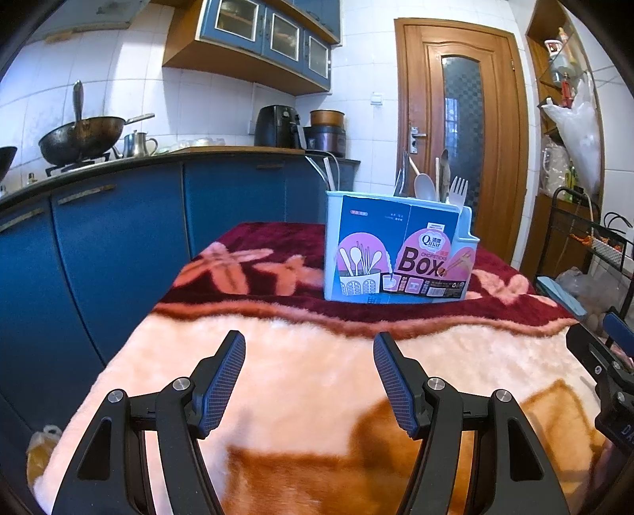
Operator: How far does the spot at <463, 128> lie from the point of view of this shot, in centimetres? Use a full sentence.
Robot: In this image, the depth of the spot at <463, 128> is roughly 108.7cm.
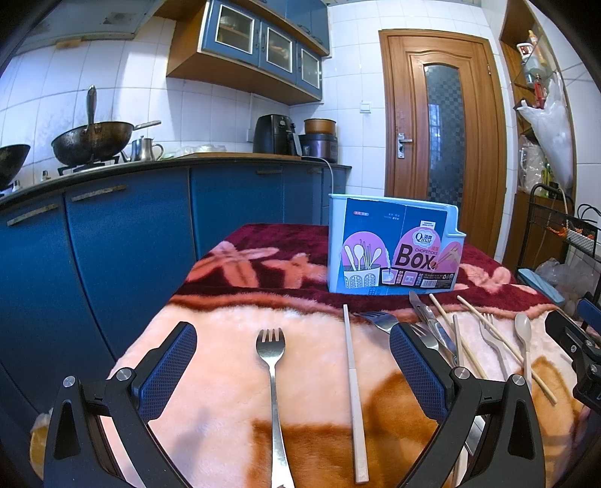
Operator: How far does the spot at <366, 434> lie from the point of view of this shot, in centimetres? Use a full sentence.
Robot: In this image, the depth of the spot at <366, 434> is roughly 10.6cm.
